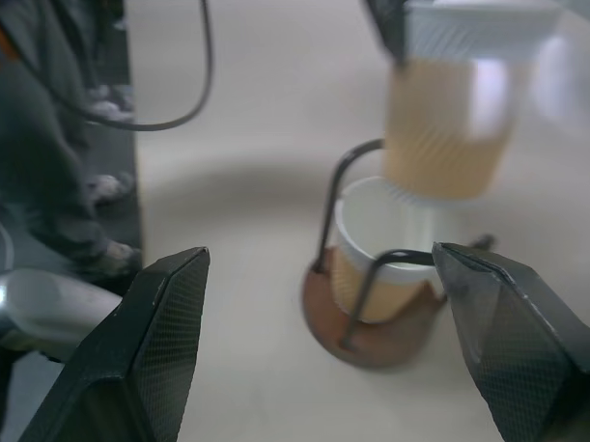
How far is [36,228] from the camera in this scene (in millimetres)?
911

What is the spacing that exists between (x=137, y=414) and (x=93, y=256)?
3.626ft

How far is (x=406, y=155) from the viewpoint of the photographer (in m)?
0.187

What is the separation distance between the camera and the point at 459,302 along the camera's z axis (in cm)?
8.8

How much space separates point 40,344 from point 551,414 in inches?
16.63

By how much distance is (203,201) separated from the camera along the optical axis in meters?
0.353

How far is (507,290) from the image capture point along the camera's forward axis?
0.071m

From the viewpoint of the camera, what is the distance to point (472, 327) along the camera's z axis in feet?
0.269

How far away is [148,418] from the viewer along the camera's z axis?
2.41 inches

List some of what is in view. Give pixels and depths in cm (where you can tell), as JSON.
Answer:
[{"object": "held cup", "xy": [457, 108]}, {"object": "holder", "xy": [367, 350], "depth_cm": 26.9}]

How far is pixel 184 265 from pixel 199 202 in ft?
0.915

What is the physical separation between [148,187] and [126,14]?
1.176 ft

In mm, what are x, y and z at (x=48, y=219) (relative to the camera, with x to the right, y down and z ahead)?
(-594, -4, 898)

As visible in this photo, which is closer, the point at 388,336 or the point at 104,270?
the point at 388,336

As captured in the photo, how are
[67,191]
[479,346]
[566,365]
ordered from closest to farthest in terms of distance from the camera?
[566,365]
[479,346]
[67,191]

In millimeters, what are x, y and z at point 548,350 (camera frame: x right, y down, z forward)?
(41, 21, 61)

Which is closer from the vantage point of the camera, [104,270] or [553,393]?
[553,393]

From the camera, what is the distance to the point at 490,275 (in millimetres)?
76
